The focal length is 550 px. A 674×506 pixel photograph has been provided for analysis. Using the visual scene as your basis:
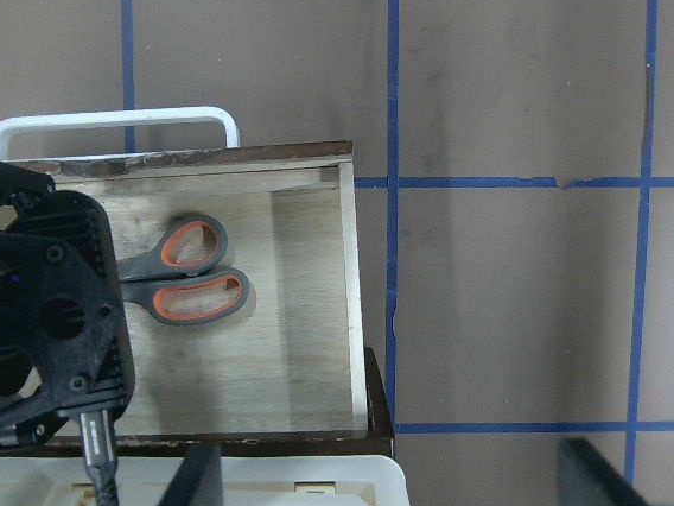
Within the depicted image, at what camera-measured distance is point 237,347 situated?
407 mm

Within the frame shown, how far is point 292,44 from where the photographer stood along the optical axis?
50.2cm

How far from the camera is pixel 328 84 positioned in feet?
1.660

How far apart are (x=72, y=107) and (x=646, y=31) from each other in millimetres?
536

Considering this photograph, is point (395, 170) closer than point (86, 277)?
No

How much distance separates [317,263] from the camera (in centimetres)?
39.8

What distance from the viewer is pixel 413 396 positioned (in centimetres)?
53.7

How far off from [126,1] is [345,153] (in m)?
0.305

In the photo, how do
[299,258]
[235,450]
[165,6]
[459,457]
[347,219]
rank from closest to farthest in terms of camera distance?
[235,450]
[347,219]
[299,258]
[165,6]
[459,457]

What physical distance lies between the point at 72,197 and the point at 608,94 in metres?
0.471

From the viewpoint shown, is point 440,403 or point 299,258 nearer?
point 299,258

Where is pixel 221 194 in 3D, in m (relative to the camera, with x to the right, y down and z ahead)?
(-0.081, -0.041, 0.388)

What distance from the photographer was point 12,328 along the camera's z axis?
0.208m

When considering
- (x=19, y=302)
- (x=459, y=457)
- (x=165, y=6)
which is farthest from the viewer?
(x=459, y=457)

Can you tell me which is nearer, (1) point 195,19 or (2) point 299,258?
(2) point 299,258

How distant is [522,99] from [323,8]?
7.95 inches

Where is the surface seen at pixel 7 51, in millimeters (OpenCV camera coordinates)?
(-302, -185, 505)

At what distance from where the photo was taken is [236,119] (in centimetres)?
51.1

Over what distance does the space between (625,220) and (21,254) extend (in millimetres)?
501

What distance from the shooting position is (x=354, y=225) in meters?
0.361

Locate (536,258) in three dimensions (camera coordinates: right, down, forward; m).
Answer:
(0.191, 0.005, 0.521)

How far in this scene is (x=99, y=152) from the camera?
0.515 meters

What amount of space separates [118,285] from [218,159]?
126mm
